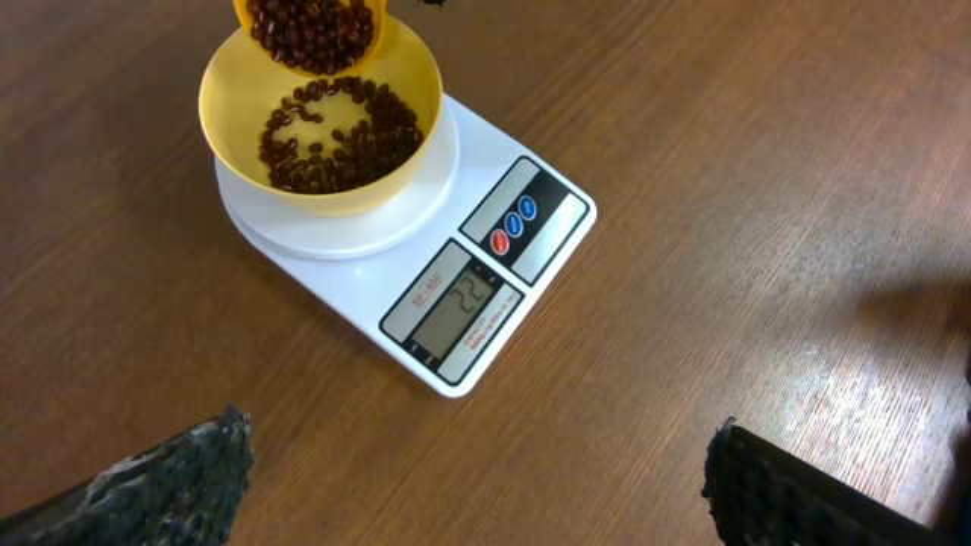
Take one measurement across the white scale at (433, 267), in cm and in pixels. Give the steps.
True size ≈ 15.1 cm
Edges: (323, 300), (469, 111)
Size in pixels = √((469 - 323)² + (300 - 111)²) = 239 px
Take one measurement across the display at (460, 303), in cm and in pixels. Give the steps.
True size ≈ 5.1 cm
Edges: (427, 348), (480, 278)
Size in pixels = √((480 - 427)² + (348 - 278)²) = 88 px
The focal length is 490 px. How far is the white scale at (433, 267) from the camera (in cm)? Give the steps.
Depth = focal length · true size / size in pixels = 490 · 15.1 / 239 = 31.0 cm
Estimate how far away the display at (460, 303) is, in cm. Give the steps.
Depth = focal length · true size / size in pixels = 490 · 5.1 / 88 = 28.4 cm
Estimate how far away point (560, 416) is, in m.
0.28
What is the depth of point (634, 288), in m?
0.31
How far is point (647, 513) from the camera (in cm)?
27.1
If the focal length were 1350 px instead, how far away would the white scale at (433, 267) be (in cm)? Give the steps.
Depth = focal length · true size / size in pixels = 1350 · 15.1 / 239 = 85.3 cm
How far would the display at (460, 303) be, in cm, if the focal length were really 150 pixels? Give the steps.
Depth = focal length · true size / size in pixels = 150 · 5.1 / 88 = 8.7 cm
